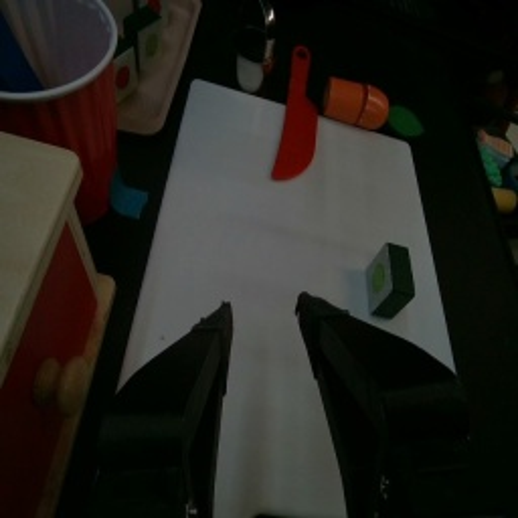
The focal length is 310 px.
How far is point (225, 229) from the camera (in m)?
0.28
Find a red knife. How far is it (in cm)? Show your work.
Pixel: (296, 152)
Edge pixels: (286, 112), (316, 117)
Apparent size = √((316 − 286)² + (117 − 112)²) = 30 px
Physical size ≈ 3.5 cm
Distance from the camera = focal length × physical size / apparent size = 310 × 3.5 / 30 = 36.2 cm
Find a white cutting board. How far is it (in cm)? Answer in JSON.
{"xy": [225, 231], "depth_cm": 27.7}
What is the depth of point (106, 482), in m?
0.07
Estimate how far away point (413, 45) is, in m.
0.48
